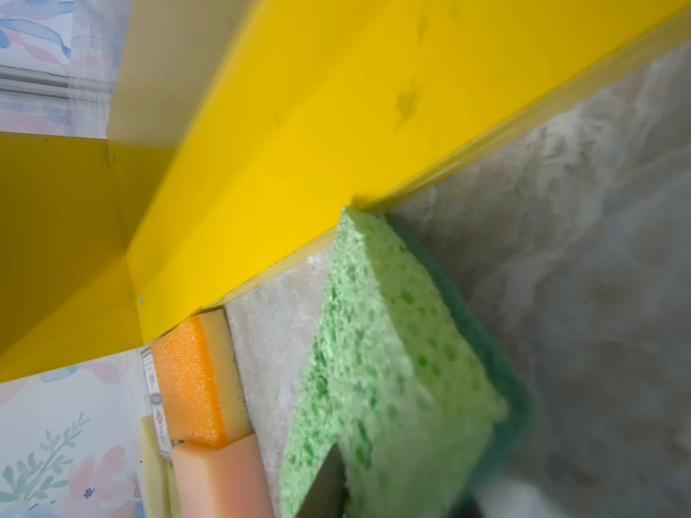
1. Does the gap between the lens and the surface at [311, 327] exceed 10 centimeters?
Yes
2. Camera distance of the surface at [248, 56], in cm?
About 14.5 centimeters.
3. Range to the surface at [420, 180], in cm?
Roughly 9.2 centimeters from the viewpoint.
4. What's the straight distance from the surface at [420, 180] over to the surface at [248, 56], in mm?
About 94 millimeters apart.
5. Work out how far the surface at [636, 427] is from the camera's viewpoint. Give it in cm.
6.7 centimeters from the camera.
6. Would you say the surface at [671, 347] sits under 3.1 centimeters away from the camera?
No
